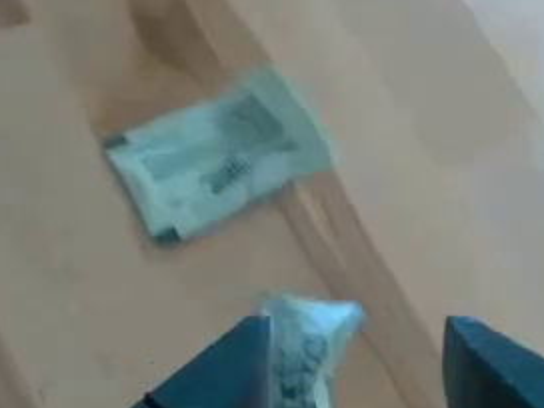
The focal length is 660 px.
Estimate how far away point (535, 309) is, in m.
0.196
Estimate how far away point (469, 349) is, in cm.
9.4
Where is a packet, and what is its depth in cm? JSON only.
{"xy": [223, 151], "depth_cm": 18.9}
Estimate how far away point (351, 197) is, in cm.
19.5
